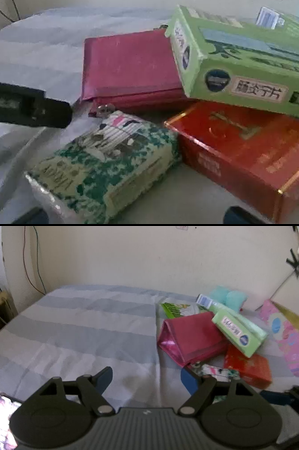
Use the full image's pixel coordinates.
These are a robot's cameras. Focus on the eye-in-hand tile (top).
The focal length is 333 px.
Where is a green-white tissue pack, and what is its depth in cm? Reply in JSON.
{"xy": [105, 172], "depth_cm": 16.9}
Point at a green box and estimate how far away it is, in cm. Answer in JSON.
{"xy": [261, 70], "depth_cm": 16.4}
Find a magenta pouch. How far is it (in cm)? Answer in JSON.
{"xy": [127, 70], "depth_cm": 23.9}
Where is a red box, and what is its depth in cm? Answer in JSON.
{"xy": [252, 154], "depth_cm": 16.6}
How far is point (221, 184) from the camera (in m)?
0.176
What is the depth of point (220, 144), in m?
0.175
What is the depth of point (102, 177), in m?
0.166
